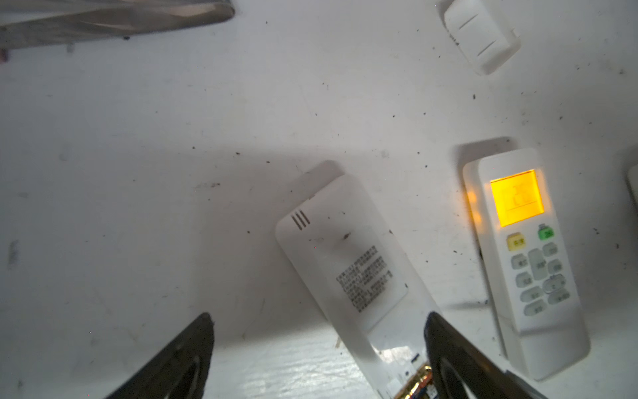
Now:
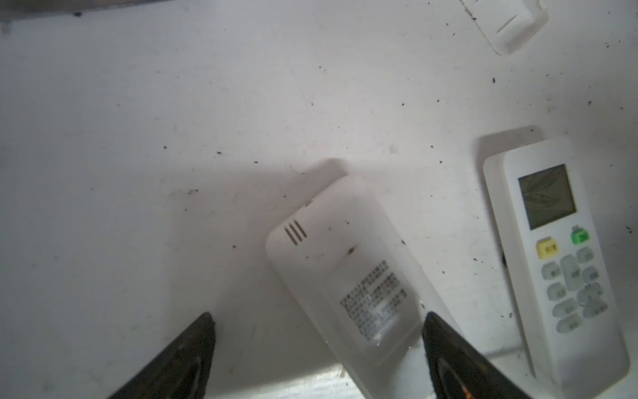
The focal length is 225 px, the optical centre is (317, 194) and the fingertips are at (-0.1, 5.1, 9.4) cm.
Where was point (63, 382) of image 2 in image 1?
[106, 337]
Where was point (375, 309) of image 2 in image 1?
[365, 286]
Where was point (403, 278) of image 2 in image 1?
[389, 261]
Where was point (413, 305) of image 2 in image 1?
[397, 284]
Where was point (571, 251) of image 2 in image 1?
[537, 245]
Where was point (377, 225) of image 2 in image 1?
[369, 216]
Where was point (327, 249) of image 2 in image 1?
[326, 234]
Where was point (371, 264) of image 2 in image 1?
[362, 248]
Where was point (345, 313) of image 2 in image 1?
[340, 288]
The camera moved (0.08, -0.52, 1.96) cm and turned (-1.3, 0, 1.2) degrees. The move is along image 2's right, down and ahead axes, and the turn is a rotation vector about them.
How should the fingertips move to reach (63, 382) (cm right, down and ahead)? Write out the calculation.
Same point in image 1: (106, 337)
Lens distortion: small
With the camera's turn undone = (106, 337) rotated by (1.3, 0, -1.2) degrees = (112, 334)
Disparity in x = 112 − 63 = 49 px
Pixels from centre = 112 − 317 = -205 px
Depth = (focal length × move right − pixels from centre × move ahead) / disparity = (225 × 0.08 − (-205) × 1.96) / 49 = (18 − (-401.8)) / 49 = 419.8 / 49 = 8.6 cm
Right of the camera ≈ -9.7 cm
Down from the camera ≈ 6.7 cm
Offset = (right, down, depth) − fingertips = (-9.7, 6.7, 8.6) − (-0.1, 5.1, 9.4) = (-9.6, 1.6, -0.8) cm
Would closing now pinch that exact spot? no
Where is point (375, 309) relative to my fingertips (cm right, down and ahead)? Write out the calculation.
Same point in image 1: (365, 286)
Lens distortion: small
With the camera's turn undone = (365, 286) rotated by (1.3, 0, -1.2) degrees = (366, 279)
Disparity in y = 279 − 309 = -30 px
Pixels from centre = 279 − 194 = 85 px
Depth = (focal length × move down − pixels from centre × move ahead) / disparity = (225 × (-0.52) − 85 × 1.96) / (-30) = (-117 − 166.6) / (-30) = -283.6 / (-30) = 9.5 cm
Right of the camera ≈ 2.4 cm
Down from the camera ≈ 4.5 cm
Offset = (right, down, depth) − fingertips = (2.4, 4.5, 9.5) − (-0.1, 5.1, 9.4) = (2.5, -0.6, 0.1) cm
Would closing now pinch that exact spot? maybe
